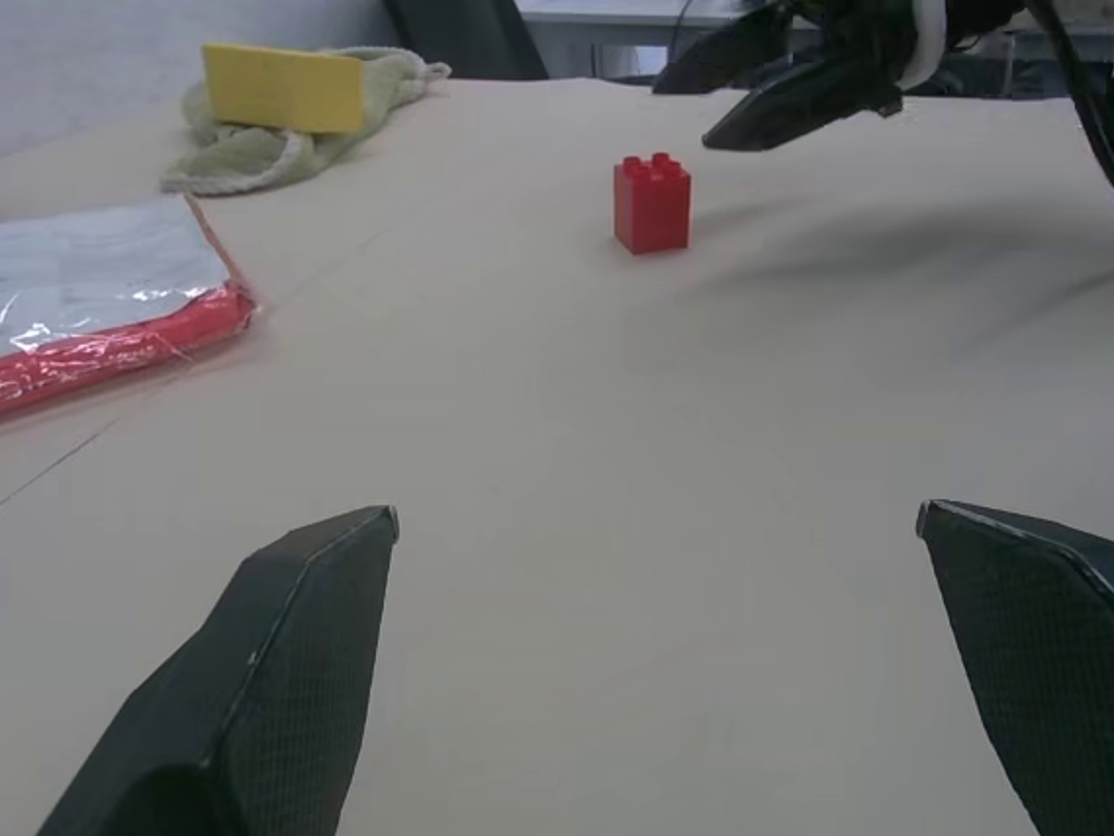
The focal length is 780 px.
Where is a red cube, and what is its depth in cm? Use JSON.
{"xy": [650, 202], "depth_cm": 38.5}
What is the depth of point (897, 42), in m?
0.321
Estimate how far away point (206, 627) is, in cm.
6.7
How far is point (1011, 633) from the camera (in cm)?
8.1
